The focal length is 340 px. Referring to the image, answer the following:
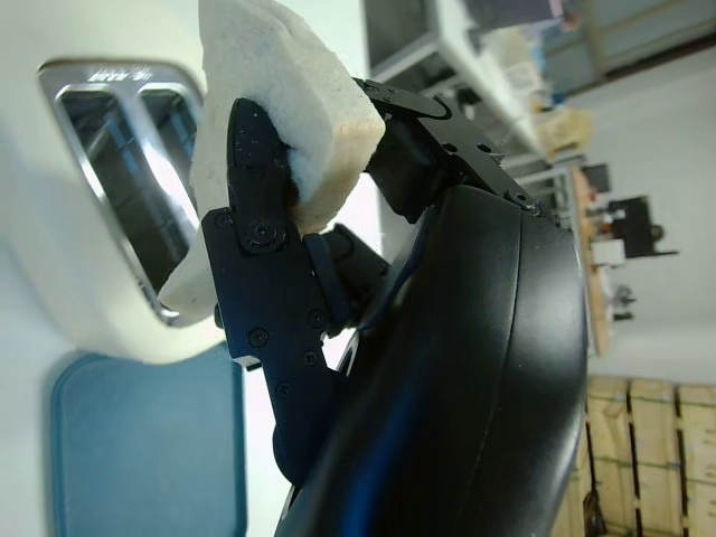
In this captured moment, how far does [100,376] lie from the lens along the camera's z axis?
30.1cm

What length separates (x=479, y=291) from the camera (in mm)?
62

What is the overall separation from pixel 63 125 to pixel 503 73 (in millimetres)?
1602

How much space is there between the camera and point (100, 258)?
18.1 centimetres

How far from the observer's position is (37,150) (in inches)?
6.50

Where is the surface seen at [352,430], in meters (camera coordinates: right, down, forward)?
(0.001, 0.029, 0.057)

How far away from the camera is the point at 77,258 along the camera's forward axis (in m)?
0.175

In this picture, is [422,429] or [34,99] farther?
[34,99]

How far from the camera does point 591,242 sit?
319.3 cm

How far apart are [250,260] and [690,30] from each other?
488.0 centimetres

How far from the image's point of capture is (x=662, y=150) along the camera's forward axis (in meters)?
3.303

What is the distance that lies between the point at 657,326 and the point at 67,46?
4420 mm

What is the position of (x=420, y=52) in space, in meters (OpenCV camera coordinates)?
(0.235, -0.664, 1.056)

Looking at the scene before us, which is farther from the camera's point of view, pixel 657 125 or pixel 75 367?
pixel 657 125

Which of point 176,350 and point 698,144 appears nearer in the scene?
point 176,350

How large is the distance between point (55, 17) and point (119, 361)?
0.270m

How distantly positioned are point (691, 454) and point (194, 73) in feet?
11.521

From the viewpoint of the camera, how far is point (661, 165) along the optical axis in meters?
3.310

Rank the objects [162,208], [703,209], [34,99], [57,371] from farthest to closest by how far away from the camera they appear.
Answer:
[703,209] > [57,371] > [162,208] > [34,99]

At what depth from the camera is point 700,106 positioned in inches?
122.12

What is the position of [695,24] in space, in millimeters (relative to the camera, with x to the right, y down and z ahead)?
(3216, -2194, 2878)

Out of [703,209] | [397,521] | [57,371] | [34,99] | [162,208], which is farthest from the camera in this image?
[703,209]

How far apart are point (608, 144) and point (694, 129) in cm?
71.6
